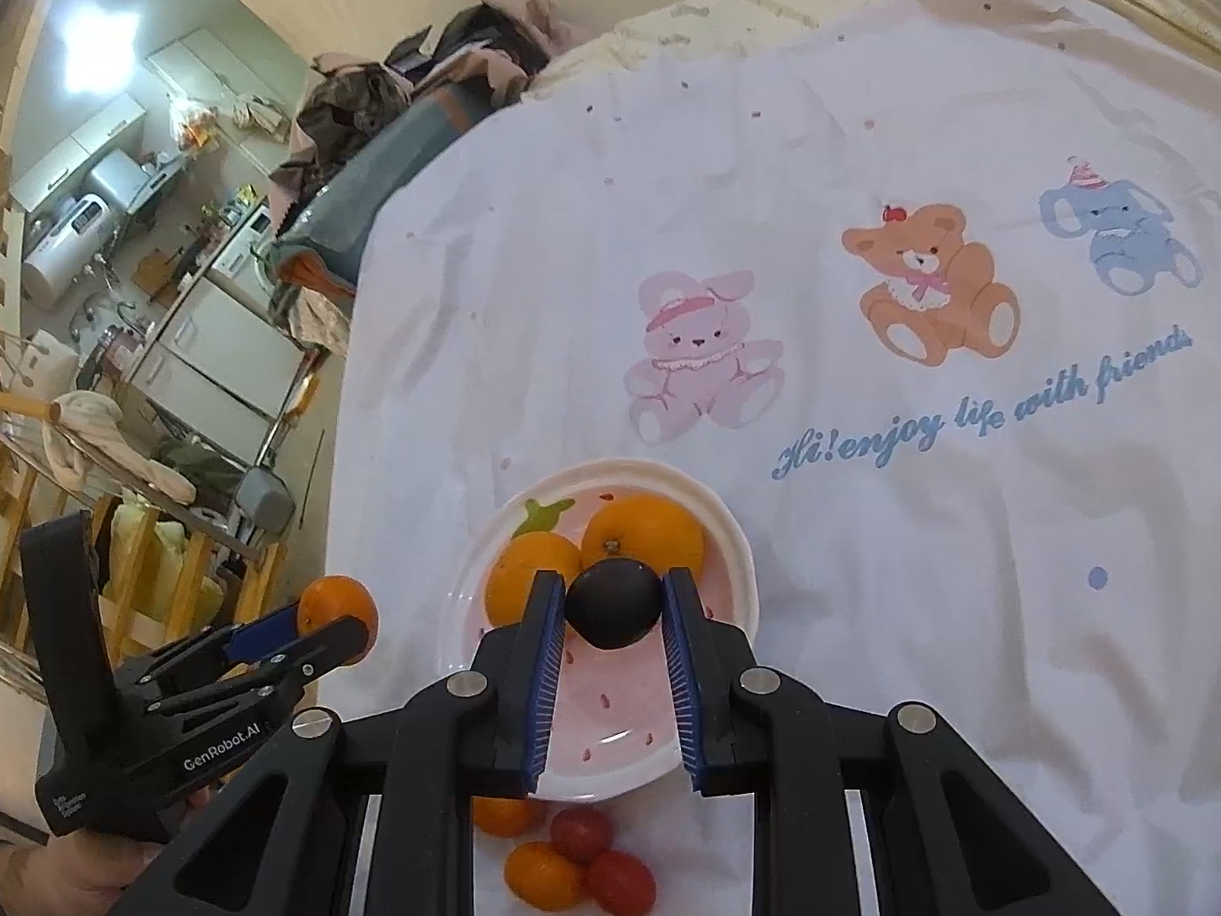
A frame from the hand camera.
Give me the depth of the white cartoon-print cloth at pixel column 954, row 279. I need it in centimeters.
25.3 cm from the camera.
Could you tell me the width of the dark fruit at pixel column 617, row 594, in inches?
About 0.9 in across.
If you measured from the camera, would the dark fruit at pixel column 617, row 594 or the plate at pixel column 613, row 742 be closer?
It's the dark fruit.
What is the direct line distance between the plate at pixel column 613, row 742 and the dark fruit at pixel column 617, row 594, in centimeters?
Estimated: 16.5 cm.
